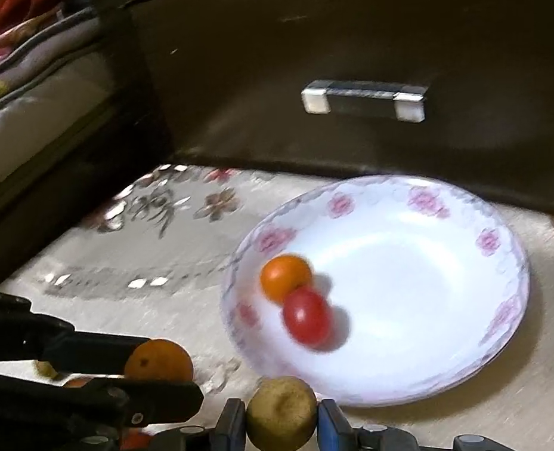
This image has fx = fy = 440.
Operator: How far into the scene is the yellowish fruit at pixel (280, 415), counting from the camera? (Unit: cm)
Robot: 12.8
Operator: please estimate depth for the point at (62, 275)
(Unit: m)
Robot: 0.365
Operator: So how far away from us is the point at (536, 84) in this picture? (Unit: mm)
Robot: 238
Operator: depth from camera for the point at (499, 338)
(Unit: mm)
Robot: 190
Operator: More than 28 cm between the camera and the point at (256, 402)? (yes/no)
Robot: no
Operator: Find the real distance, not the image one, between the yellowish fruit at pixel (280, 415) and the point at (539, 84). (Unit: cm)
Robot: 25.0
